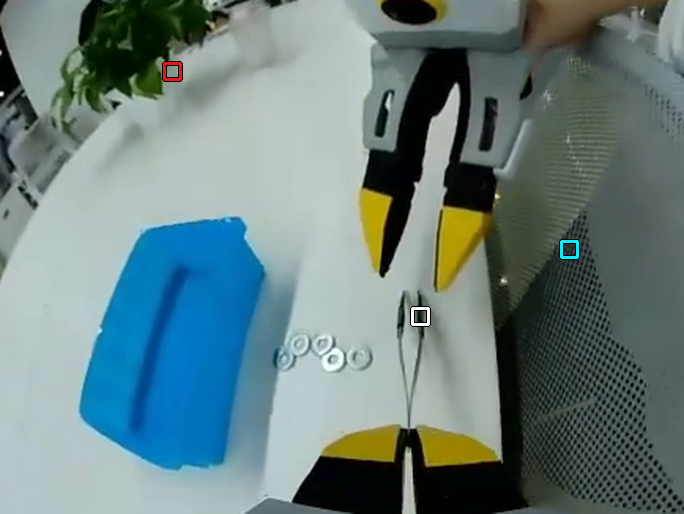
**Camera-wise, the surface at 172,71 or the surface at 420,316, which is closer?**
the surface at 420,316

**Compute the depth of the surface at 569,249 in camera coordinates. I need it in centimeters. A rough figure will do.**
20 cm

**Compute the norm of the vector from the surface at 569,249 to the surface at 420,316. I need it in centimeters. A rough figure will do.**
12 cm

